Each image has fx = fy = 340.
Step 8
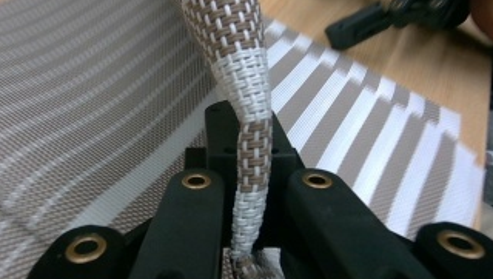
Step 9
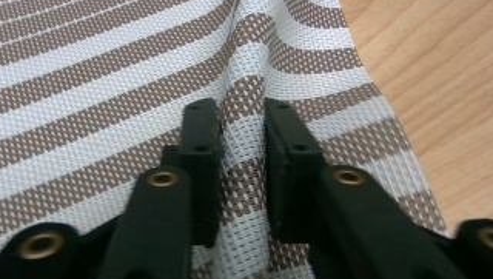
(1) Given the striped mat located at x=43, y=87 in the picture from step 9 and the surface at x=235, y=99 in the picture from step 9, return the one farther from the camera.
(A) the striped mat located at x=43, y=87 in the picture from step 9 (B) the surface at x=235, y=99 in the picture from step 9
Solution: (A) the striped mat located at x=43, y=87 in the picture from step 9
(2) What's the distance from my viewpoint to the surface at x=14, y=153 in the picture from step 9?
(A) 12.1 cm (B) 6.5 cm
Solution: (A) 12.1 cm
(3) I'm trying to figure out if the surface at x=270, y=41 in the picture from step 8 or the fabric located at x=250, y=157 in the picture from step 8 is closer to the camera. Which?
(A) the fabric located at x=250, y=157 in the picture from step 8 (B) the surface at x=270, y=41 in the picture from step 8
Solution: (A) the fabric located at x=250, y=157 in the picture from step 8
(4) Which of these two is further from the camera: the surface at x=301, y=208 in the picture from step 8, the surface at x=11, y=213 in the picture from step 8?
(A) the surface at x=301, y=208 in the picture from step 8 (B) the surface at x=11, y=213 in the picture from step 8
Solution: (B) the surface at x=11, y=213 in the picture from step 8
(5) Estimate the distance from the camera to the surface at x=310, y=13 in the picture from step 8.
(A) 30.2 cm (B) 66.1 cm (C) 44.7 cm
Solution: (A) 30.2 cm
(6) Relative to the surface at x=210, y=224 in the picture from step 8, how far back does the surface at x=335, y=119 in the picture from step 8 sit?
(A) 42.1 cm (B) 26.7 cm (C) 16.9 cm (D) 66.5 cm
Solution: (C) 16.9 cm
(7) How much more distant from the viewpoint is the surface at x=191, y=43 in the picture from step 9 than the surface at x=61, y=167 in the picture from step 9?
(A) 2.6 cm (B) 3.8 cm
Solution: (A) 2.6 cm
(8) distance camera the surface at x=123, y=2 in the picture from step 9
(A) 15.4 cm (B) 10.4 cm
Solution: (A) 15.4 cm
